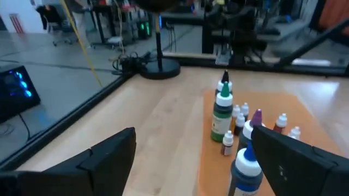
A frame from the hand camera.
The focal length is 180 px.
<question>Please report the distance between the lens and point (47, 28). Roughly is fine.</question>
<answer>Roughly 469 cm.</answer>
<question>need distance point (67, 90) to the green bottle at (223, 116)
Roughly is fine.</question>
<answer>Roughly 253 cm.</answer>
<question>What's the spatial distance between point (47, 28) and point (170, 147)? Roughly is fine.</question>
<answer>Roughly 590 cm.</answer>
<question>Determine whether point (67, 90) is located at a distance greater than 400 cm from the camera. Answer yes or no.</question>
<answer>No.</answer>
<question>From where this photo was taken, how far away is the green bottle at (223, 116)? Roughly is fine.</question>
<answer>Roughly 31 cm.</answer>
